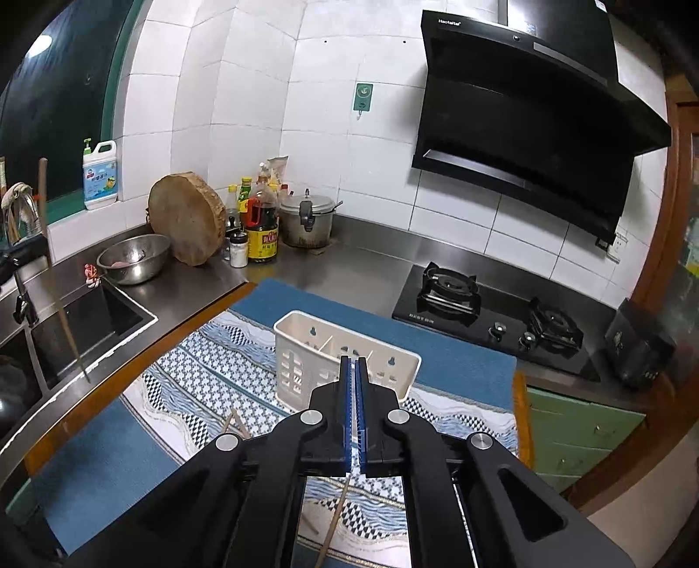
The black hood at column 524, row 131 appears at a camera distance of 25.5 inches.
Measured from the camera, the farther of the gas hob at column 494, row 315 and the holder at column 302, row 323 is the gas hob.
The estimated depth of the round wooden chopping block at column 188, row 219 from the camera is 27.8 inches.
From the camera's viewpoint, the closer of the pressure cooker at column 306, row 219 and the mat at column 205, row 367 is the mat.
